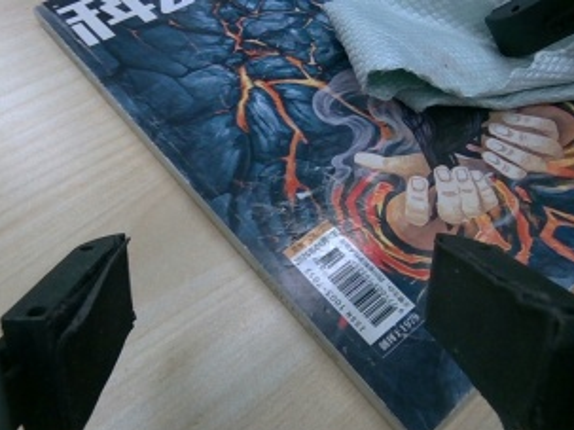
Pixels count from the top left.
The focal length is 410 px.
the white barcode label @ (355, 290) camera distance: 5 in
